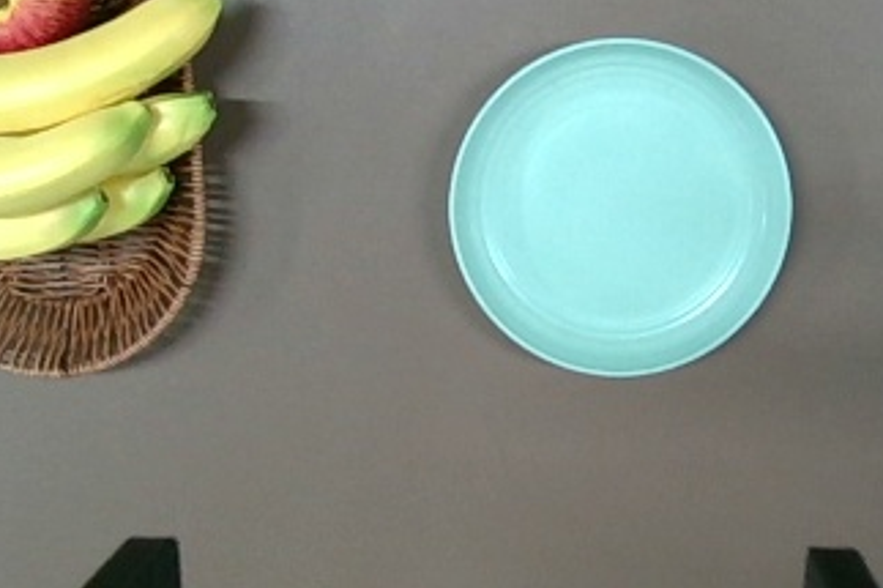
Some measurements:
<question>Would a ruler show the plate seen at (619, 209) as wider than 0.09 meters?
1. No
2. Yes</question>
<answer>2. Yes</answer>
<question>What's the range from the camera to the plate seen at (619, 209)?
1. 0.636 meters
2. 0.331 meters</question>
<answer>1. 0.636 meters</answer>
